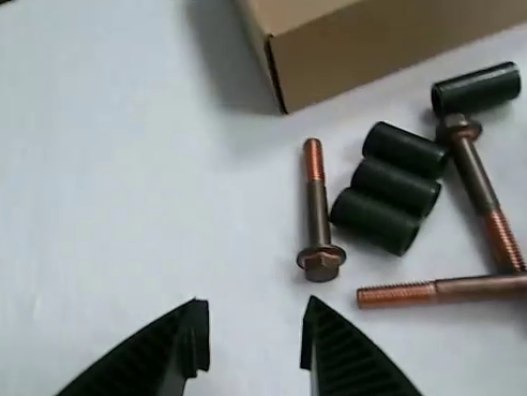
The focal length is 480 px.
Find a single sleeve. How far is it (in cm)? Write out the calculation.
Location: (476, 88)
Opposite edges: (470, 72), (482, 111)
Apparent size = sqrt((482 - 470)^2 + (111 - 72)^2) = 41 px
Physical size ≈ 1.9 cm
Distance from the camera = focal length * physical size / apparent size = 480 * 1.9 / 41 = 22.2 cm
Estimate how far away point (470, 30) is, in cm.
24.2
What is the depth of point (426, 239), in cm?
20.8
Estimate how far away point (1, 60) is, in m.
0.348
